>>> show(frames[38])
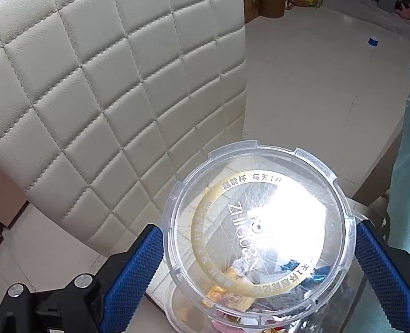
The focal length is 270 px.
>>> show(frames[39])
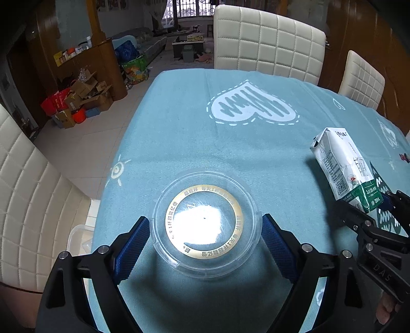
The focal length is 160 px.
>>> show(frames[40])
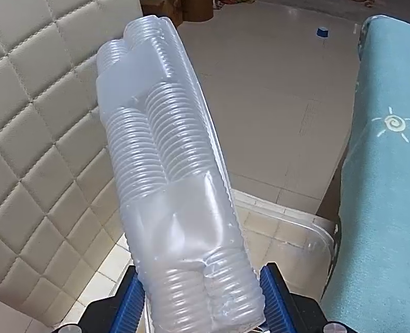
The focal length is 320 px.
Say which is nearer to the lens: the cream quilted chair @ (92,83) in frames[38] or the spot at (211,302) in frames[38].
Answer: the spot at (211,302) in frames[38]
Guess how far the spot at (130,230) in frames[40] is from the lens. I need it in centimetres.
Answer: approx. 11.4cm
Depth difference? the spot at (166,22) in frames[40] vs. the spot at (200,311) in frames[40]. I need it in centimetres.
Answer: approx. 6.1cm
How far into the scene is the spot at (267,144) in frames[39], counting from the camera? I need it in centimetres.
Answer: approx. 19.2cm
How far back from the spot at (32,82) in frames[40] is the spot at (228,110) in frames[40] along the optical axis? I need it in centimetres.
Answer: approx. 114.0cm
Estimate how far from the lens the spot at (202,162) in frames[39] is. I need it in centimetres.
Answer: approx. 17.7cm
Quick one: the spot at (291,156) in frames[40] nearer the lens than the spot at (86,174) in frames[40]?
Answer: no
